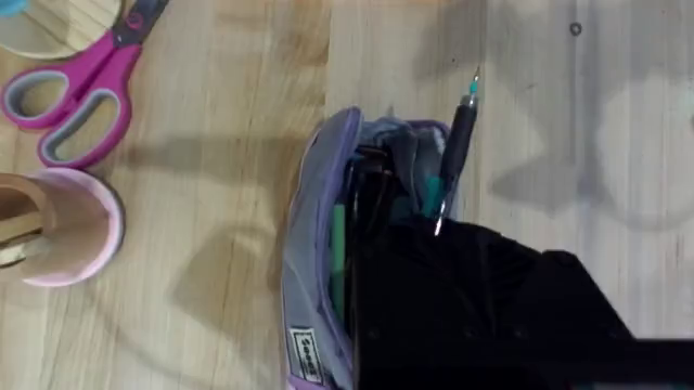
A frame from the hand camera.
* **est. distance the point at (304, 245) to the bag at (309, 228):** 0.010 m
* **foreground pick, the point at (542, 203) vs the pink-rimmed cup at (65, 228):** The pink-rimmed cup at (65, 228)
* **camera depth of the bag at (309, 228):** 0.225 m
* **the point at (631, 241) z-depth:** 0.357 m
